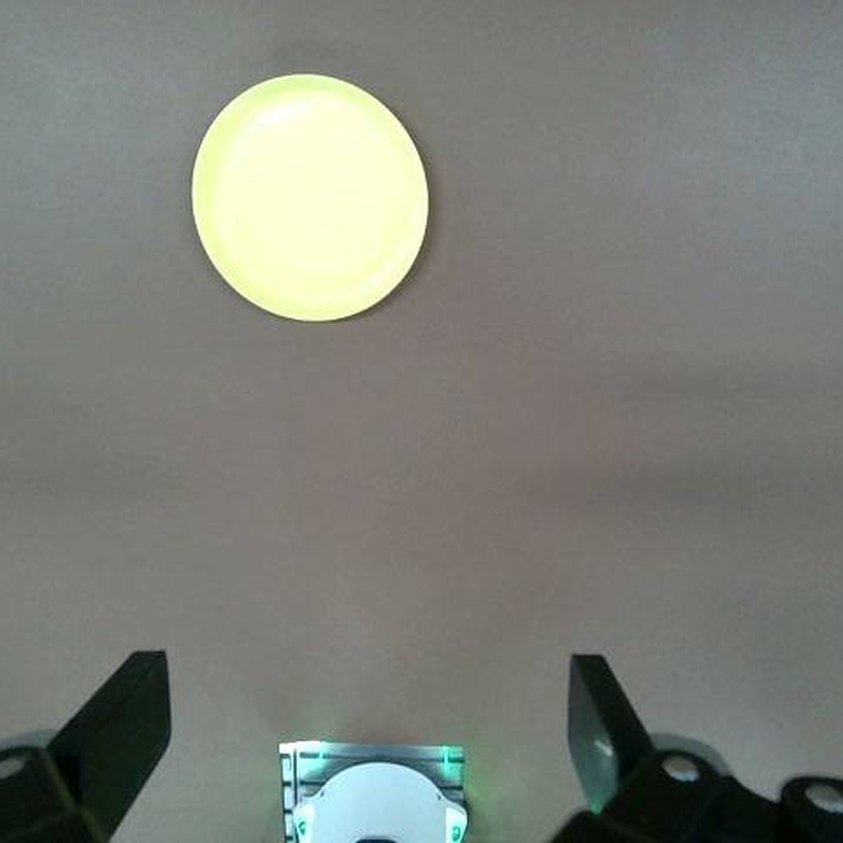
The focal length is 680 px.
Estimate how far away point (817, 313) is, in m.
0.575
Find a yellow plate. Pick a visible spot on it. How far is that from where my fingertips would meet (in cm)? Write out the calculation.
Where the fingertips would meet: at (377, 671), depth ≈ 16.4 cm
Yellow plate: at (309, 197), depth ≈ 54.5 cm
Forward = object depth - fingertip depth = 54.5 - 16.4 = 38.1 cm
Right of the fingertips ≈ -7.9 cm
Down from the fingertips ≈ -24.2 cm
Total distance = √(forward² + right² + down²) = √(38.1² + (-7.9)² + (-24.2)²) = 45.8 cm
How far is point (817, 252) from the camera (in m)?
0.559
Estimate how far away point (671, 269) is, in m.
0.564
